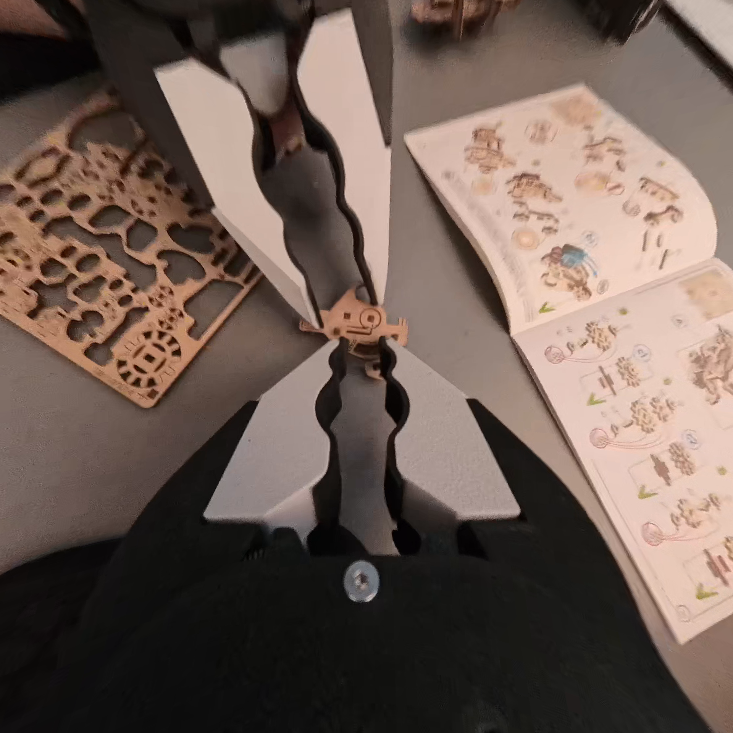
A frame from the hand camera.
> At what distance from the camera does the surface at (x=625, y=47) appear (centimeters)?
23.3 centimeters
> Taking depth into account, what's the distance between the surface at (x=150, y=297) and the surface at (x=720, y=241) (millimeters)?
340 millimeters
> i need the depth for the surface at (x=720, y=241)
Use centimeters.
19.0 centimeters
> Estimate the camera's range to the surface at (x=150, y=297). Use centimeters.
16.9 centimeters
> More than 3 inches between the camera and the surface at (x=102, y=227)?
yes
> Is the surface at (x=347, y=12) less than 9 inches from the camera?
yes
